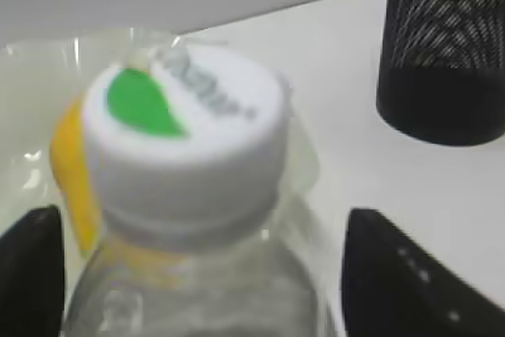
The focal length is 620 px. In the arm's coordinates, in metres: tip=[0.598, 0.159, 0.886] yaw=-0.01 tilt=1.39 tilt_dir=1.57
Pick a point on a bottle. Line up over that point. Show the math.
Bottle: pixel (195, 311)
Going straight down, the gripper lands at: (200, 249)
Gap right in the image ≈ -0.001 m
Gap up in the image ≈ -0.022 m
Image right, in the arm's axes = (cos(yaw), sin(yaw)) = (cos(-0.01), sin(-0.01)) = (1.000, -0.010)
Image up, in the arm's axes = (-sin(yaw), cos(yaw)) = (0.010, 1.000)
Move = gap right * image right + gap up * image up = -0.001 * (1.000, -0.010) + (-0.022) * (0.010, 1.000) = (-0.001, -0.022) m
Target = tip + move = (0.598, 0.159) + (-0.001, -0.022) = (0.597, 0.137) m
Distance to move = sqrt((-0.001)^2 + (-0.022)^2) = 0.022 m
Lined up before the move (within 0.02 m)? 0.022 >= 0.02, so no
